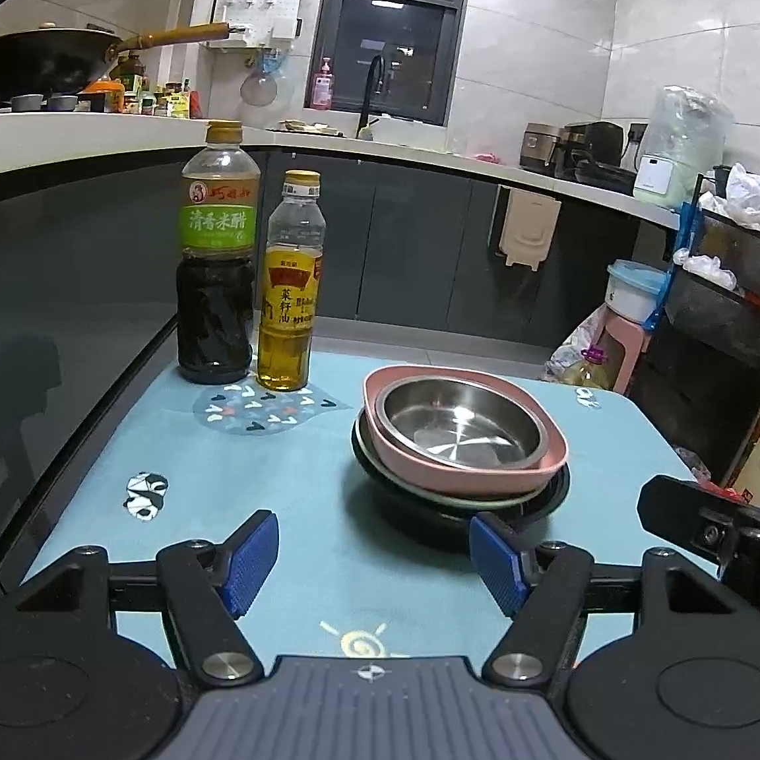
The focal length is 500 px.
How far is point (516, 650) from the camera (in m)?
0.063
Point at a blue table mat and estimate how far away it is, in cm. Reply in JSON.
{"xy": [253, 493], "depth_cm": 36.0}
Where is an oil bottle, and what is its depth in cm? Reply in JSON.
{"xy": [289, 288], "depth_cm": 44.4}
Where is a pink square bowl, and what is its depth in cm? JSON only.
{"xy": [549, 460], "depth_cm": 31.2}
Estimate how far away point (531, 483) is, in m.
0.296
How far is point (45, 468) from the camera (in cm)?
45.5
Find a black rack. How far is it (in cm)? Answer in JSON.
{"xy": [728, 308], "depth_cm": 87.3}
